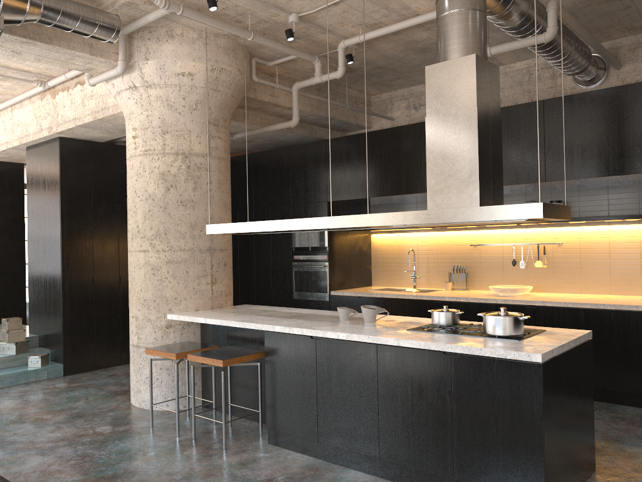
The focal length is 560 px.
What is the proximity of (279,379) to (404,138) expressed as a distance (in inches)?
143

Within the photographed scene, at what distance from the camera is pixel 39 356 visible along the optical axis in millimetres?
6824

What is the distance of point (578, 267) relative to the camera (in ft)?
21.2

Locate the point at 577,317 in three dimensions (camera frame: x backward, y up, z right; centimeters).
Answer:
(-551, -75, 254)

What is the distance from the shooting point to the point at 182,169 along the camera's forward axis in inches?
215

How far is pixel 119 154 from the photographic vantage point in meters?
7.64

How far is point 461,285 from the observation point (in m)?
7.26

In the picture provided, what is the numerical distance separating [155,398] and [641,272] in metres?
5.28

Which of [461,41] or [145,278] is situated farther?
[145,278]

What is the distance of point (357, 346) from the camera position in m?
3.84

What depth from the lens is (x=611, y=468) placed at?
12.5 ft

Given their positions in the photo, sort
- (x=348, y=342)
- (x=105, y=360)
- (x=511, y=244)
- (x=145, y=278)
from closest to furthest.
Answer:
(x=348, y=342) → (x=145, y=278) → (x=511, y=244) → (x=105, y=360)

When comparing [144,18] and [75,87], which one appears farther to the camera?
[75,87]

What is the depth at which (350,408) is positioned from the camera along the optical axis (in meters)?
3.88

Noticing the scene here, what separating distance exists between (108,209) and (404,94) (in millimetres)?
4427

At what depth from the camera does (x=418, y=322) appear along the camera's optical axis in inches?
171

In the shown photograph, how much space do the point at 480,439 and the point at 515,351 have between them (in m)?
0.58

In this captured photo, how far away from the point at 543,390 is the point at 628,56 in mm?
4714

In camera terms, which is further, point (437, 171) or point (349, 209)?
point (349, 209)

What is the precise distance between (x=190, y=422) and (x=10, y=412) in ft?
6.27

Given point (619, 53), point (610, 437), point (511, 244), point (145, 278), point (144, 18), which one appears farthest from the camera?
point (511, 244)

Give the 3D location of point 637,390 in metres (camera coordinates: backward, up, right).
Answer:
(-5.16, -1.39, 2.94)

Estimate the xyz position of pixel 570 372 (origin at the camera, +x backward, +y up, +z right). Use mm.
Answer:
(-3415, -807, 1535)
